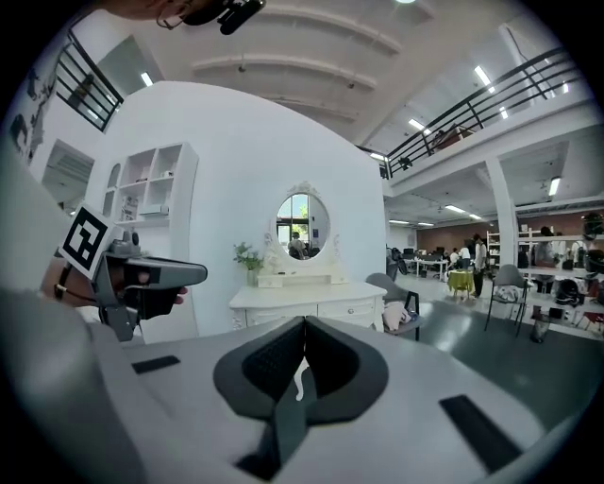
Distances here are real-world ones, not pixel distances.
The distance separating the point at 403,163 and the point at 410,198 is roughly 0.88 metres.
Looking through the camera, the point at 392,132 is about 3.31 metres away.
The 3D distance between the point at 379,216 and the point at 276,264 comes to 1.13 metres.
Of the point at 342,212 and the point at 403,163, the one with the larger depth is the point at 403,163.
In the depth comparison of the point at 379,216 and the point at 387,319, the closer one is the point at 387,319.
